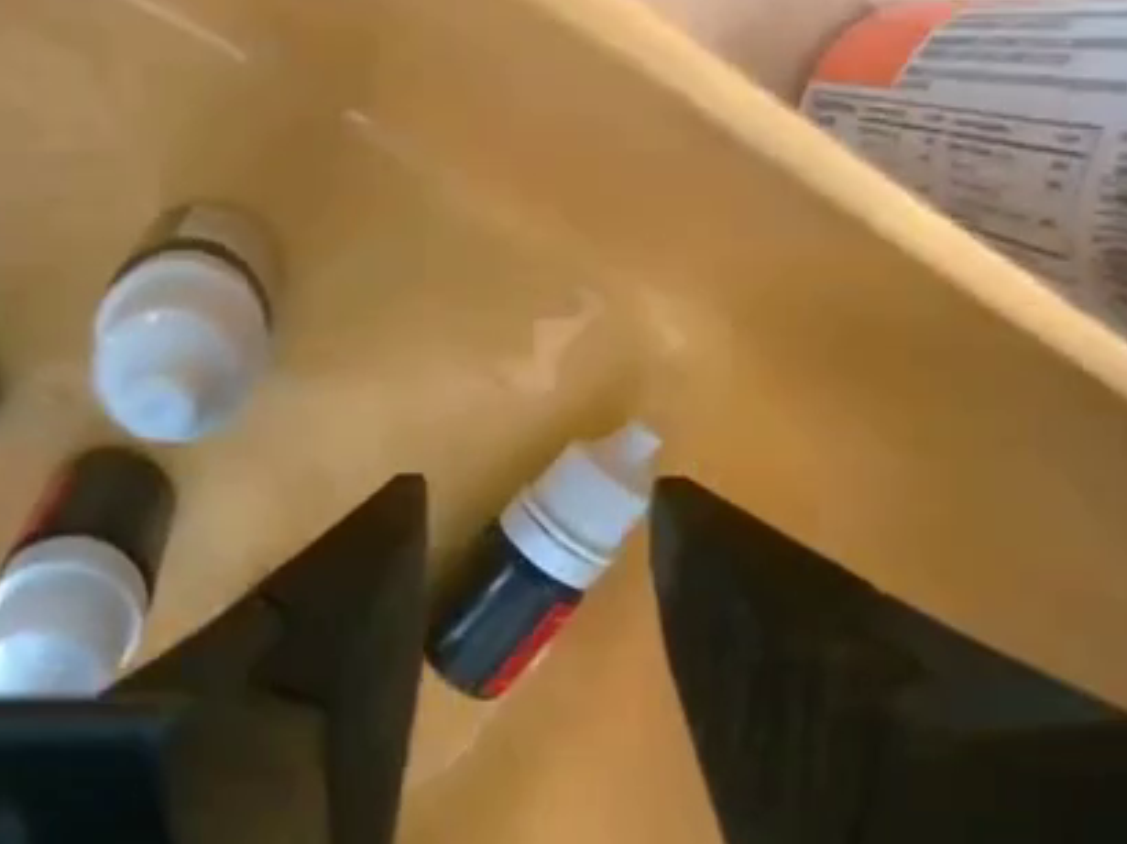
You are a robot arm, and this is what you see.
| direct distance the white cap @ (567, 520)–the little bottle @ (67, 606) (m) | 0.067 |
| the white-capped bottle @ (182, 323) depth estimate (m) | 0.086 |
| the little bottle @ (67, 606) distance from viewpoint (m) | 0.098 |
